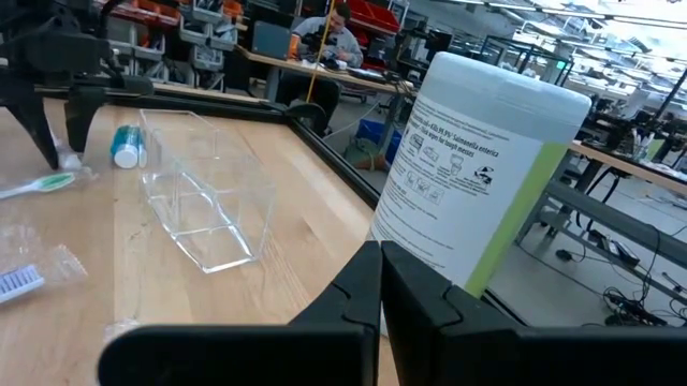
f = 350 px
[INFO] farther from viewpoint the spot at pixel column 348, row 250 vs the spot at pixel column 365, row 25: The spot at pixel column 365, row 25.
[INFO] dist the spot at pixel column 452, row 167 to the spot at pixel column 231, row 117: 0.5 m.
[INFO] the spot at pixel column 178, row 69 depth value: 2.0 m.
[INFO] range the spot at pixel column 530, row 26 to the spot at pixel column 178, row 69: 4.3 m.
